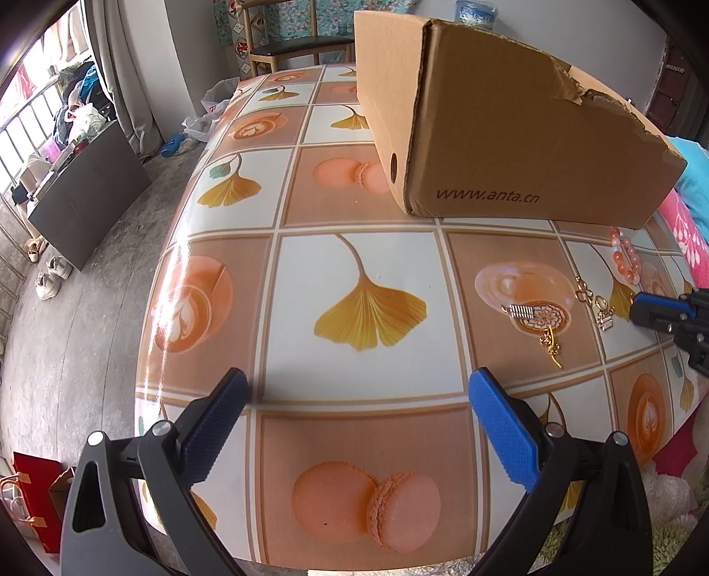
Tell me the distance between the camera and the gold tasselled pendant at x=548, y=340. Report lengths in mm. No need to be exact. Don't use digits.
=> one hundred eighteen millimetres
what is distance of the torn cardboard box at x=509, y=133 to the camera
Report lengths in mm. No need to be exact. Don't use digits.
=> ninety-eight millimetres
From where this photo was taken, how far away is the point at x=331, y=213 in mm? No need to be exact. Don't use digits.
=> one hundred fifty-eight millimetres
